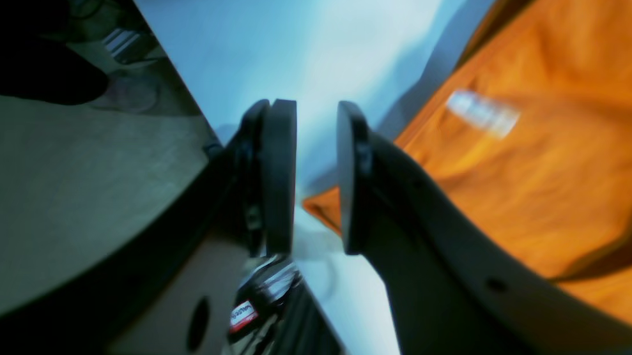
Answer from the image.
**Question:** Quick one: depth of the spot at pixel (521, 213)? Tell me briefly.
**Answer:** The spot at pixel (521, 213) appears at a camera distance of 9 in.

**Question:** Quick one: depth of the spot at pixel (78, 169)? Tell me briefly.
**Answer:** The spot at pixel (78, 169) appears at a camera distance of 43 in.

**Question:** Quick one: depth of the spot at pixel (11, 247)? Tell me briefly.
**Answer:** The spot at pixel (11, 247) appears at a camera distance of 44 in.

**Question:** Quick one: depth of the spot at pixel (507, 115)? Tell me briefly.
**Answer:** The spot at pixel (507, 115) appears at a camera distance of 9 in.

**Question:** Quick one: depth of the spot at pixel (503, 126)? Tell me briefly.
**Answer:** The spot at pixel (503, 126) appears at a camera distance of 9 in.

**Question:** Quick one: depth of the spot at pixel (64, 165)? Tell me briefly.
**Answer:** The spot at pixel (64, 165) appears at a camera distance of 43 in.

